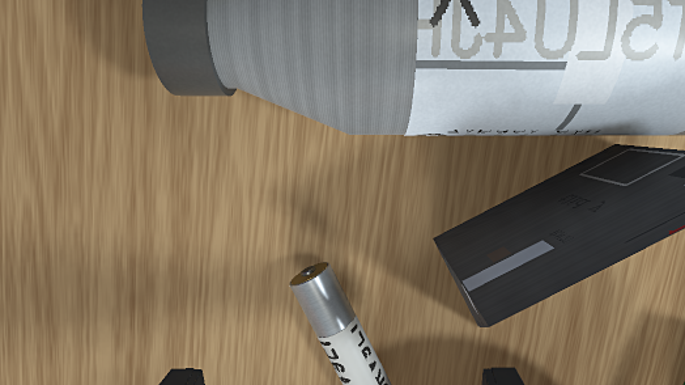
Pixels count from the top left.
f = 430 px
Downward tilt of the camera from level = 80°
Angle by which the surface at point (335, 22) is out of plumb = 68°
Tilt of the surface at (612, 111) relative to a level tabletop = 50°
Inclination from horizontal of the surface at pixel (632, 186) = 90°
